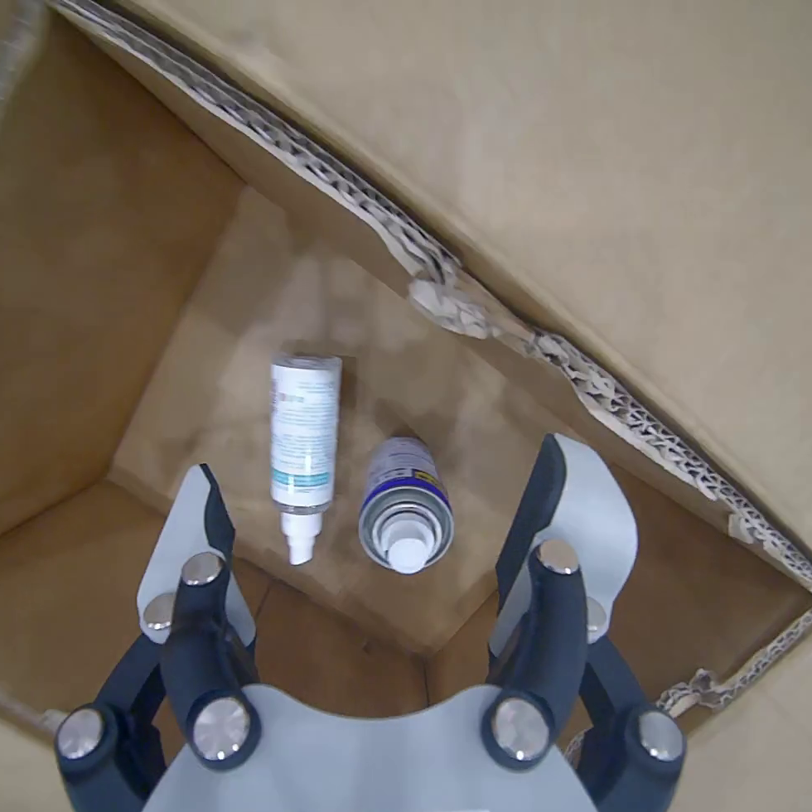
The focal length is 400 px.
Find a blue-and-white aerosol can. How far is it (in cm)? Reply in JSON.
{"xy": [403, 506], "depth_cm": 17.8}
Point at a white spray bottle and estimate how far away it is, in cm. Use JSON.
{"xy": [302, 432], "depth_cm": 22.9}
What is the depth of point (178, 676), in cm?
6.3
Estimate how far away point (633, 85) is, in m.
0.081
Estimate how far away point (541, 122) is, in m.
0.085
